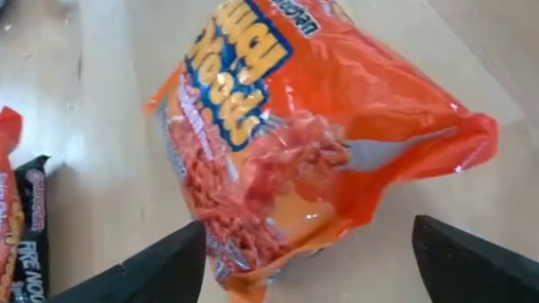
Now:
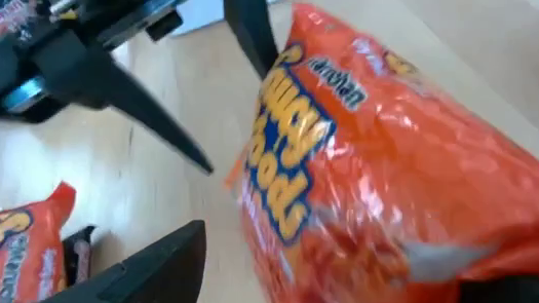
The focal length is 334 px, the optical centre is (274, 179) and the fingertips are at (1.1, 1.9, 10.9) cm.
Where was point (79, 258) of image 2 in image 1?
[34, 186]
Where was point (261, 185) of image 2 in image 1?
[213, 101]
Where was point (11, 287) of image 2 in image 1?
out of view
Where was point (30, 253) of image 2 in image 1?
out of view
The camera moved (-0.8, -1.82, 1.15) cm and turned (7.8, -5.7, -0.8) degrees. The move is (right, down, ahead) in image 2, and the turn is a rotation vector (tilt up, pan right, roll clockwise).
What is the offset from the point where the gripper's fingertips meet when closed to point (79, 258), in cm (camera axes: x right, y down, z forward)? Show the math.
Same point in image 1: (34, 186)
Lens distortion: small
Without the rotation = (34, 186) rotated by (-7.8, 5.7, 0.8) degrees = (79, 227)
Disparity in y = 227 - 258 = -31 px
Pixels from centre = 227 - 179 = 48 px
Depth = (focal length × move down - pixels from centre × move ahead) / disparity = (334 × (-1.82) - 48 × 1.15) / (-31) = (-607.88 - 55.2) / (-31) = -663.08 / (-31) = 21.4 cm
Right of the camera = (x - centre x) × depth / focal length = (79 - 274) × 21.4 / 334 = -12.5 cm
Down from the camera = (y - centre y) × depth / focal length = (258 - 179) × 21.4 / 334 = 5.1 cm
Offset = (right, down, depth) - fingertips = (-12.5, 5.1, 21.4) - (1.1, 1.9, 10.9) = (-13.6, 3.2, 10.5) cm
If I closed now, would that point be between the fingertips? no
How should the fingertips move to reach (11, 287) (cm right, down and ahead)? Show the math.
Same point in image 1: out of view, so can't triangulate
Estimated depth ≈ 16.5 cm
Right of the camera = (x - centre x) × depth / focal length = (11 - 274) × 16.5 / 334 = -13.0 cm
Down from the camera = (y - centre y) × depth / focal length = (287 - 179) × 16.5 / 334 = 5.3 cm
Offset = (right, down, depth) - fingertips = (-13.0, 5.3, 16.5) - (1.1, 1.9, 10.9) = (-14.1, 3.4, 5.6) cm
If I closed now, would that point be between the fingertips? no
